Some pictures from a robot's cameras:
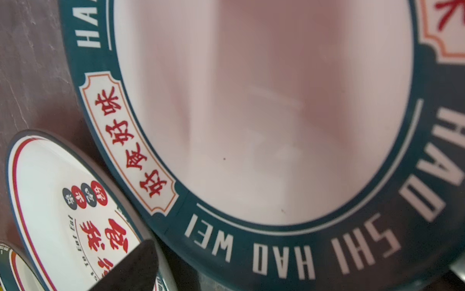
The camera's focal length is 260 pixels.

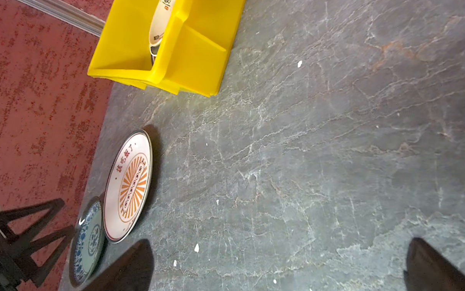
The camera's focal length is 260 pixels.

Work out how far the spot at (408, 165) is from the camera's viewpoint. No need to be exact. 17 centimeters
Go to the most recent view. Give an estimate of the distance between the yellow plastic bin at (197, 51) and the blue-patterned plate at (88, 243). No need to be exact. 47 centimeters
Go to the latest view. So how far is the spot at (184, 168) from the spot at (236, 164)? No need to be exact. 11 centimeters
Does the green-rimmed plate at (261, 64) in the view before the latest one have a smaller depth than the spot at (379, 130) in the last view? yes
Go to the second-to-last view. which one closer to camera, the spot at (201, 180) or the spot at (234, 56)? the spot at (234, 56)
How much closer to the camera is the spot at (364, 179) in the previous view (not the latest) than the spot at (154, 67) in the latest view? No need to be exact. 22 centimeters
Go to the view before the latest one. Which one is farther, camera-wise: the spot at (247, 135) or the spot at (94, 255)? the spot at (94, 255)
